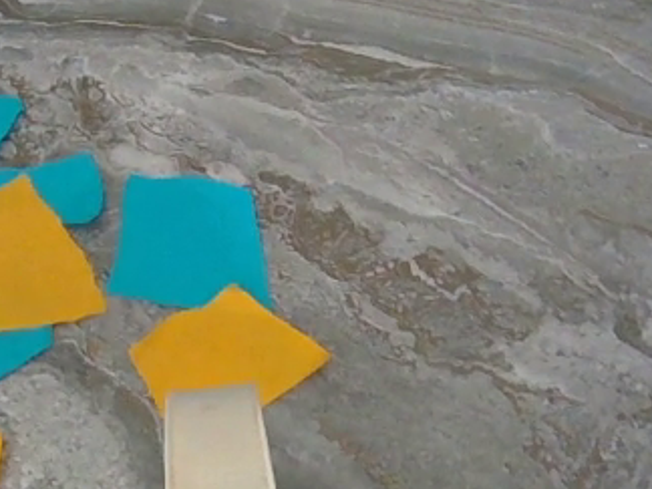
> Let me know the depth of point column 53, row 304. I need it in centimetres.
The depth is 27.3cm.
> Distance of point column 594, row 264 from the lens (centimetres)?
Roughly 30.9cm from the viewpoint.
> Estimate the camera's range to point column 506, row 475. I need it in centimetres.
Its depth is about 26.2cm.
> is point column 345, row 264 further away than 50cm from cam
No.
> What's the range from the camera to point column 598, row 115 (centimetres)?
I'd estimate 34.8cm.
